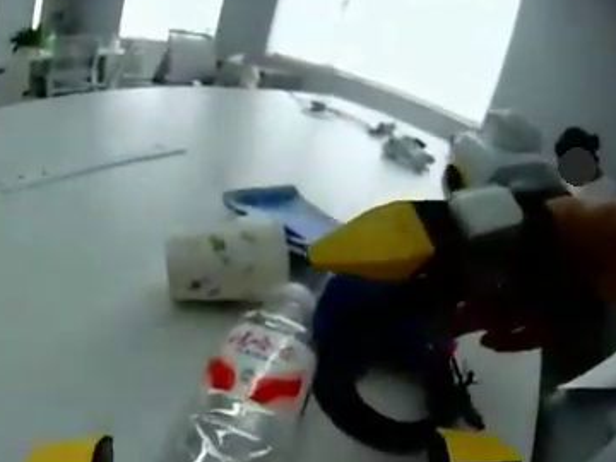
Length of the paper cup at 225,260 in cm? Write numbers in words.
eight centimetres
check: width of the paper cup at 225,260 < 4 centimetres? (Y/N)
N
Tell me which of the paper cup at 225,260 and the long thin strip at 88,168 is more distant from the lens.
the long thin strip
